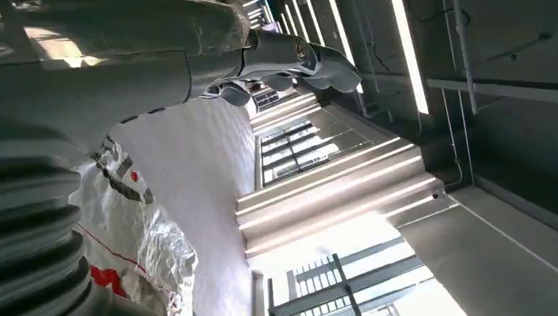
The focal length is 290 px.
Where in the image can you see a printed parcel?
(124, 221)

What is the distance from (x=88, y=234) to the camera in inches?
14.30

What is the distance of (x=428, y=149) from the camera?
352.8 cm

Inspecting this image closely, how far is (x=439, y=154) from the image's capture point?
3566 mm

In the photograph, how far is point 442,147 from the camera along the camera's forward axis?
3541mm

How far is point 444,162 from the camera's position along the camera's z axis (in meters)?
3.61
